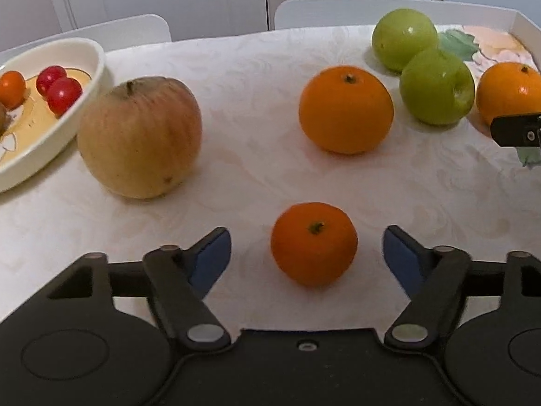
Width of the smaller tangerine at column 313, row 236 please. My estimate is 3.7 centimetres.
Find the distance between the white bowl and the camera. The camera is 27.2 centimetres from the white bowl.
